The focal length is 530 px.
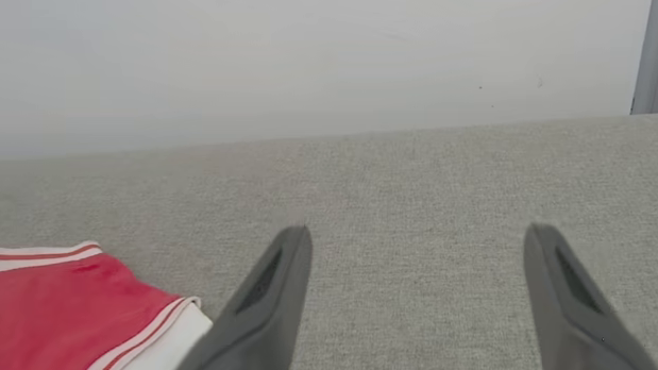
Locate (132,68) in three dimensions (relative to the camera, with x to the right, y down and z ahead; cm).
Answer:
(-20.3, -12.3, 58.0)

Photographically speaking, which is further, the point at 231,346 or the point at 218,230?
the point at 218,230

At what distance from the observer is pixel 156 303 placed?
29.2cm

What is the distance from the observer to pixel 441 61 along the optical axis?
0.534 meters

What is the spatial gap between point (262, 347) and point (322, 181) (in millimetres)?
284

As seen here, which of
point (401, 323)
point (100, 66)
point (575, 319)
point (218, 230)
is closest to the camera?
point (575, 319)

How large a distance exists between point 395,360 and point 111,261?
17.0cm

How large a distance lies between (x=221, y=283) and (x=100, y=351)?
0.212 ft

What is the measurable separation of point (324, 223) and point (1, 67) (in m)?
0.456

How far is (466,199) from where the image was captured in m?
0.328

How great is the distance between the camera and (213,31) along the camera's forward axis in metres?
0.543

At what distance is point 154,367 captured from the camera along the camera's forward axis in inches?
10.07

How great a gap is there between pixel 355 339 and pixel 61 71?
0.482 metres

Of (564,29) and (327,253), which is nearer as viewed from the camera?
(327,253)

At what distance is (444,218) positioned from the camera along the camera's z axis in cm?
31.7

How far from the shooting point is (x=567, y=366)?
0.078 metres

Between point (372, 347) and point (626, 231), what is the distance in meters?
0.158

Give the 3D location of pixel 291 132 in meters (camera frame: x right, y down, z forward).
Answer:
(-0.040, -0.059, 0.604)

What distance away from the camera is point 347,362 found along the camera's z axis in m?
0.252

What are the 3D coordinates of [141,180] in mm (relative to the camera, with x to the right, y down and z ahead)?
(-136, -4, 413)

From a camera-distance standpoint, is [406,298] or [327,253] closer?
[406,298]

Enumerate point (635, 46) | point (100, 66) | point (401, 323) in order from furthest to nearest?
1. point (100, 66)
2. point (635, 46)
3. point (401, 323)

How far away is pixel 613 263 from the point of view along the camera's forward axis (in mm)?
267
